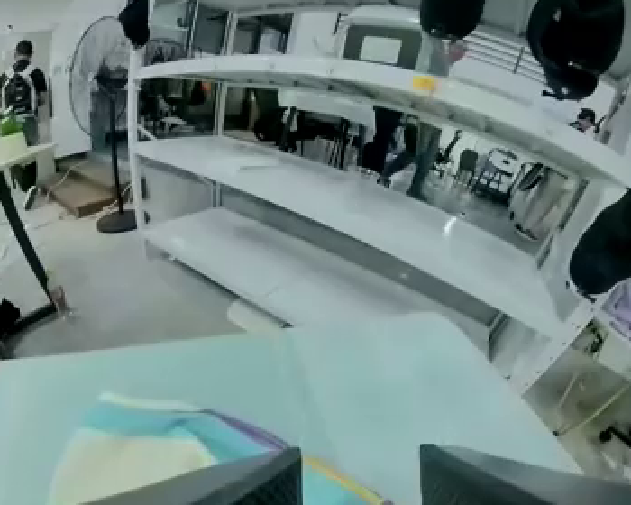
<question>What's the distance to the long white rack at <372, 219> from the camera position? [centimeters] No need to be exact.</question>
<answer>83 cm</answer>
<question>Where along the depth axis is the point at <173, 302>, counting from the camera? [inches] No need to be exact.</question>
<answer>50 in</answer>
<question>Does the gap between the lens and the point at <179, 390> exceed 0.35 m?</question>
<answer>nope</answer>
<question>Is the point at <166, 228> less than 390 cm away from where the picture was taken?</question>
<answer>yep</answer>
